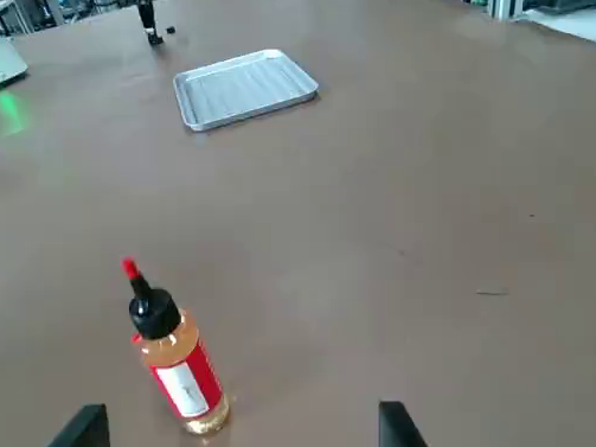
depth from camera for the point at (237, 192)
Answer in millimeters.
493 millimeters
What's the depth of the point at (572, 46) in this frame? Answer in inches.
25.9 inches
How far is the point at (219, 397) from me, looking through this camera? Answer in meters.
0.267 meters
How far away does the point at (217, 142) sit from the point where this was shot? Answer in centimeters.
60.0 centimeters
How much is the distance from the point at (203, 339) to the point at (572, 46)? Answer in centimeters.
64.0 centimeters
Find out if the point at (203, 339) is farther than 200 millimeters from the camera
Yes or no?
Yes
